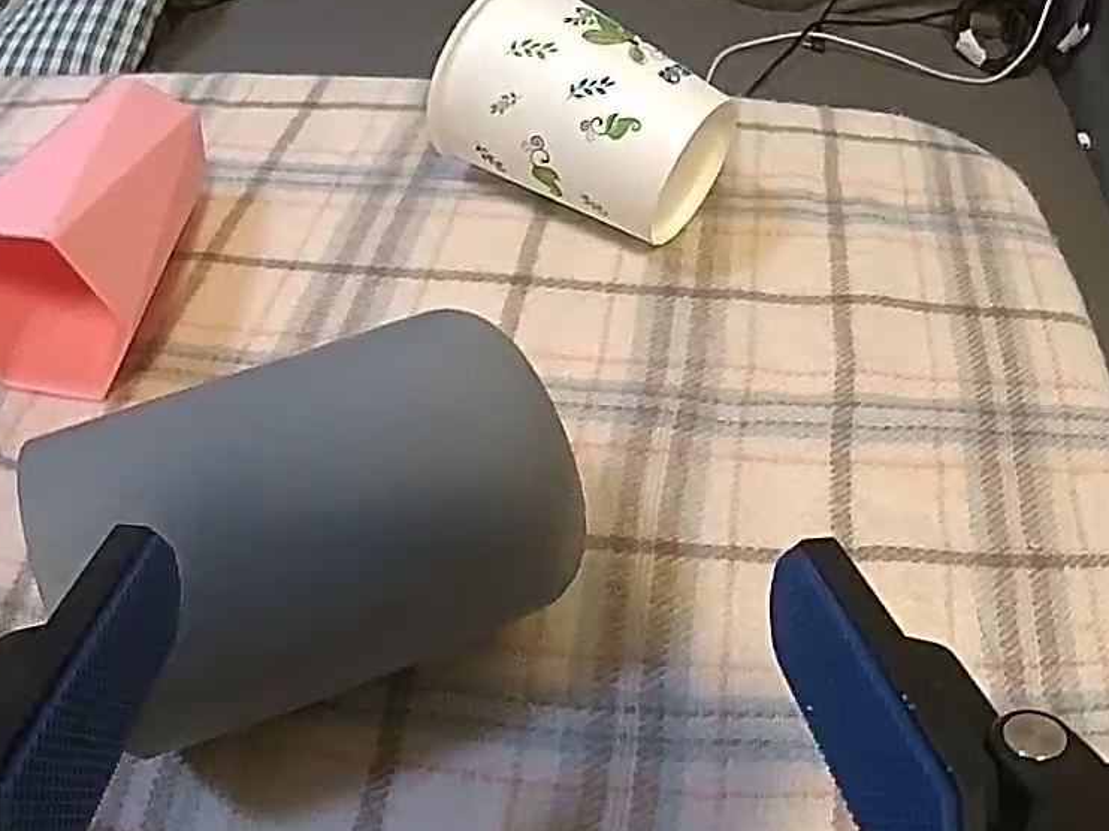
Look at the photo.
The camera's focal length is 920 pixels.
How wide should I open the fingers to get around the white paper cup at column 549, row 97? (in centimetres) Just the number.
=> 5.8
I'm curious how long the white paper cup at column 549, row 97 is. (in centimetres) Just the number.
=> 9.6
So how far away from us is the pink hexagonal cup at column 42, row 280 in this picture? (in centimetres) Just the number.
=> 27.2
